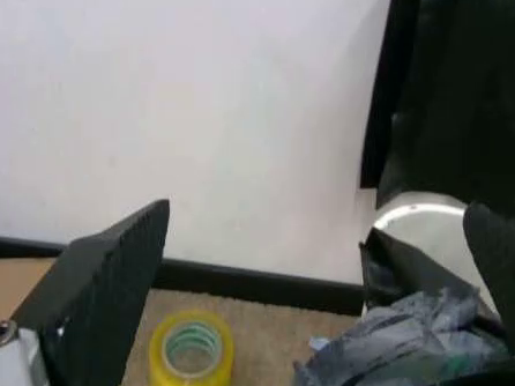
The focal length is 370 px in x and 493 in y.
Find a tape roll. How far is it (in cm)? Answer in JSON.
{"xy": [189, 349], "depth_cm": 58.8}
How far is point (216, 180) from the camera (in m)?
0.609
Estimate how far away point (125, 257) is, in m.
0.094
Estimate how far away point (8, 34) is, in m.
0.514
